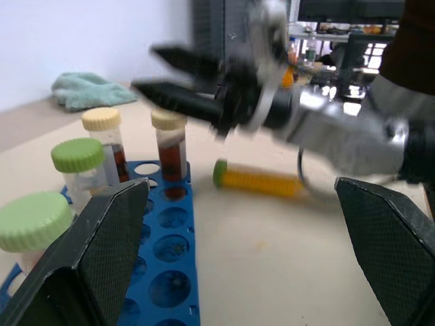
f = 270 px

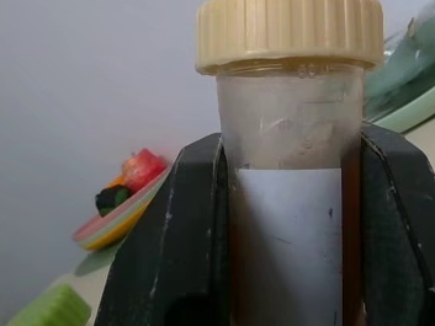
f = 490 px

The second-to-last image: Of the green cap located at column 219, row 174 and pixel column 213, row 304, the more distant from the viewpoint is the green cap located at column 219, row 174.
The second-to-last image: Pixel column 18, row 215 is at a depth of 13.1 cm.
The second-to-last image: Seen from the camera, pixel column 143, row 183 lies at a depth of 9.2 cm.
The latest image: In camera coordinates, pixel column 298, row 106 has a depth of 7.4 cm.
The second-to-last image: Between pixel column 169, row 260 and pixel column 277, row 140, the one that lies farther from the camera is pixel column 277, row 140.
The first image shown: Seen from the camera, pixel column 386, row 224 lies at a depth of 7.1 cm.
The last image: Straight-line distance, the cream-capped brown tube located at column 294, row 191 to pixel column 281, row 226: 0.6 cm.
